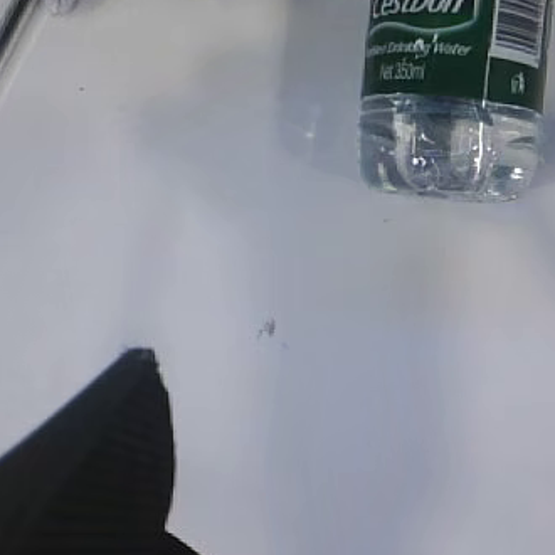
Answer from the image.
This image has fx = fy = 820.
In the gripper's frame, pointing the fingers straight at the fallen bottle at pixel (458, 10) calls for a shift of 0.03 m right and 0.02 m up.
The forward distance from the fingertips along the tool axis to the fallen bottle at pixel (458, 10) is 0.16 m.
